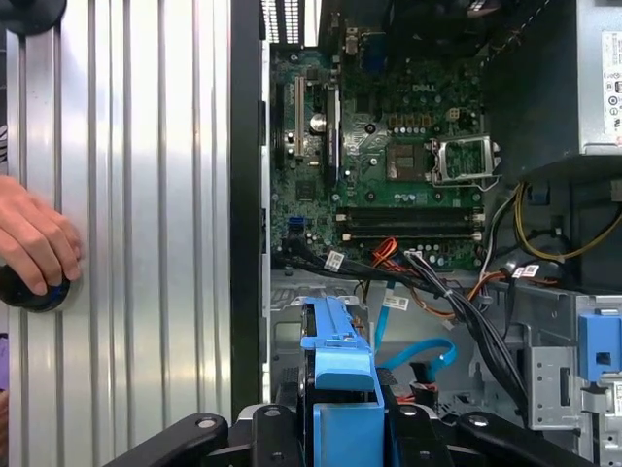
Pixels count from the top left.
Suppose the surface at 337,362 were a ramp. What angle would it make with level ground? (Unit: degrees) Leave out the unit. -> 71
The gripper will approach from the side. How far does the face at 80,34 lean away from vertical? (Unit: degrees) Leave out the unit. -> 90
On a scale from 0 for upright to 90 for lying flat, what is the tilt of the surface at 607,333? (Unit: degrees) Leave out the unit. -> 89
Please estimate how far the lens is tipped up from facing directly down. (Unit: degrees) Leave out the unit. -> 2
